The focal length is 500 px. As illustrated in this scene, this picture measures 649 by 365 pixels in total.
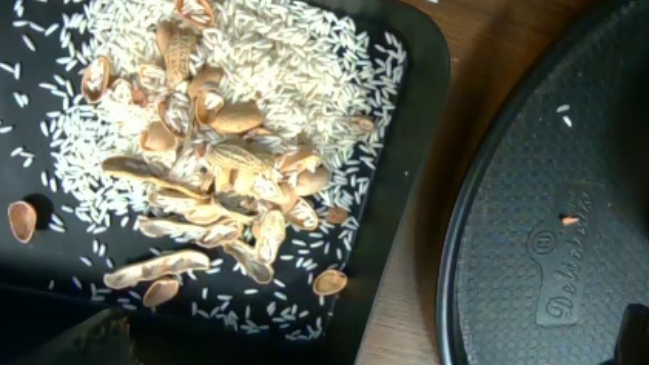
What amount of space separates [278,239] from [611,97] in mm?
179

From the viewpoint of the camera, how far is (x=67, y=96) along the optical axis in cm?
23.1

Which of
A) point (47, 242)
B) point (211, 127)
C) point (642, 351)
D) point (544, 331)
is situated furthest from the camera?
point (544, 331)

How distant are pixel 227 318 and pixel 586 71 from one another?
218mm

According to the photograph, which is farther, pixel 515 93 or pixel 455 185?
pixel 455 185

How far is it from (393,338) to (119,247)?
0.149 metres

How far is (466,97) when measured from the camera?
0.238 m

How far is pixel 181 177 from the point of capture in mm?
227

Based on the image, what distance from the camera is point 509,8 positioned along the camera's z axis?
0.225 metres

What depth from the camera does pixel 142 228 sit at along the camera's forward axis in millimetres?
249

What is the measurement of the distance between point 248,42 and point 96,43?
0.066m

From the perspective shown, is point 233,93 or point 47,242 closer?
point 233,93

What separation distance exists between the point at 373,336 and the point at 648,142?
179 millimetres

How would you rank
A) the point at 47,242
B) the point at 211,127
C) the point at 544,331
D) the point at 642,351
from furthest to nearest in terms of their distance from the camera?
1. the point at 544,331
2. the point at 47,242
3. the point at 211,127
4. the point at 642,351

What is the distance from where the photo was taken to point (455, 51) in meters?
0.231

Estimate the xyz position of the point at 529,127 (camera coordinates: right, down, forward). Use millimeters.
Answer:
(101, -27, 237)

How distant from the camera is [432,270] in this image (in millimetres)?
267

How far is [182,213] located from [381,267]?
0.096 m

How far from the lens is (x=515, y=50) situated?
9.10 inches

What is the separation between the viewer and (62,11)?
0.722 feet

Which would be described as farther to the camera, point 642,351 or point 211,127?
point 211,127

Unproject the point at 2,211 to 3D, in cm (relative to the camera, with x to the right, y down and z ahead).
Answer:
(-14.8, 1.3, 24.7)

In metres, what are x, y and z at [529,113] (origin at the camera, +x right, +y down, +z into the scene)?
(0.100, -0.034, 0.235)
